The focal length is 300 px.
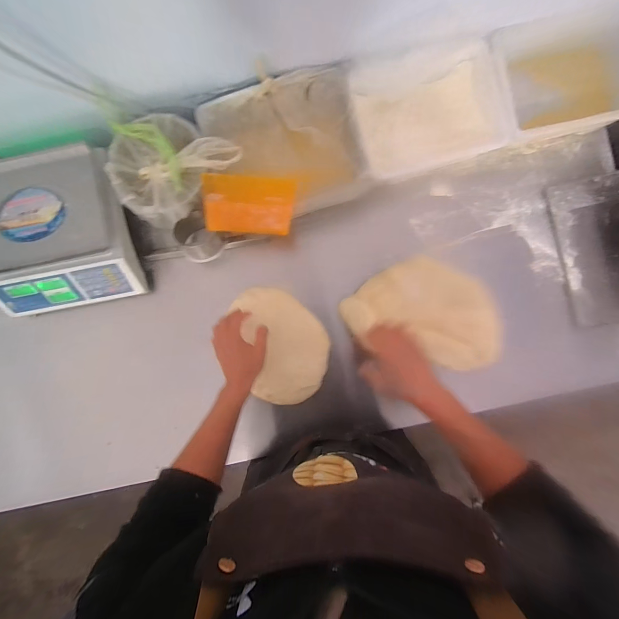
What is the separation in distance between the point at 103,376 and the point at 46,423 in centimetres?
24.0

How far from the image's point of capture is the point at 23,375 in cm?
104.9

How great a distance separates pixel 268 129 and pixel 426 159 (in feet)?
1.238

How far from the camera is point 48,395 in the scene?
114.0cm

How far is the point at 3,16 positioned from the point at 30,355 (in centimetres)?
102.5

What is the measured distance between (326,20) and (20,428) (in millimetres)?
1571

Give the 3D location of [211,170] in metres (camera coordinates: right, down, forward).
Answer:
(-0.215, -0.305, 0.645)

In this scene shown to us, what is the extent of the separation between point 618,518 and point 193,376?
2.486 metres

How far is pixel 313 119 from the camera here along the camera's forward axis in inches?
25.80

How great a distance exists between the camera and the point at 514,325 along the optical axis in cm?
75.0

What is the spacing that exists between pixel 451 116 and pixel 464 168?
126 millimetres

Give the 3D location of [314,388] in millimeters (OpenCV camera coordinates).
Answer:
(12, 185, 688)

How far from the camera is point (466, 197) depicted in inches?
28.45

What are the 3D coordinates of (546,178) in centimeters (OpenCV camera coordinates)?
(58.1, -32.2, 72.5)

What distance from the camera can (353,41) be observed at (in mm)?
579

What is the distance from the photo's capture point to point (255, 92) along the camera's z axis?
61.4 cm

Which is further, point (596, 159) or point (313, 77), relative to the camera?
point (596, 159)

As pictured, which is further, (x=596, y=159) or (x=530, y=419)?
(x=530, y=419)

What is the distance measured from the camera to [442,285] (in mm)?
625

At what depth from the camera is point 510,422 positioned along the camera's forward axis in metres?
1.710

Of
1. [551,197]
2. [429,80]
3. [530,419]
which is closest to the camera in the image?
[429,80]

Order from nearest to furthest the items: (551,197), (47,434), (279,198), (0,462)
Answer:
(279,198) < (551,197) < (0,462) < (47,434)
